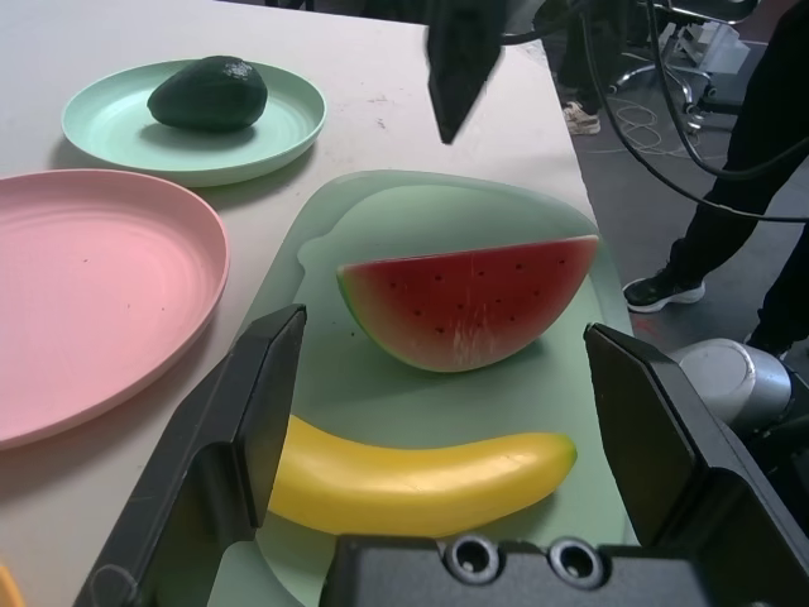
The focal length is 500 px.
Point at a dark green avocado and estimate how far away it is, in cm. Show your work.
Pixel: (209, 94)
Edges: (207, 57), (207, 132)
Size in the image = 132 - 57 = 75 px
Actual size: about 5.2 cm
Depth = focal length * actual size / size in the image = 500 * 5.2 / 75 = 34.7 cm
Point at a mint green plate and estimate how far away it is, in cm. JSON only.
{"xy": [128, 138], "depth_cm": 37.3}
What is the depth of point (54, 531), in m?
0.184
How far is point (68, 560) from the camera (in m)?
0.177
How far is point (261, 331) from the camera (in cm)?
10.6
